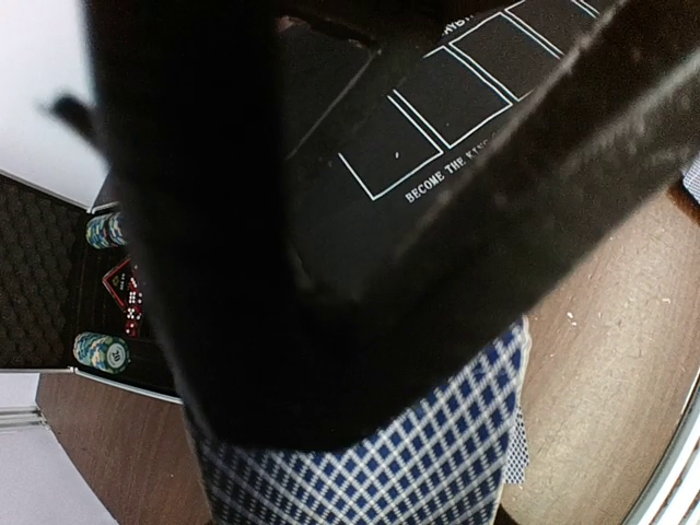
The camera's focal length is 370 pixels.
| estimated depth of the spot at pixel (88,216) | 36.6cm |
| depth of the spot at pixel (161,354) | 32.4cm |
| nearer of the spot at pixel (315,203) and the spot at pixel (550,436) | The spot at pixel (550,436) |
| measured depth of the spot at pixel (475,77) | 28.7cm |
| the spot at pixel (323,196) range from camera | 30.2cm |
| range to the spot at pixel (677,359) | 20.2cm |
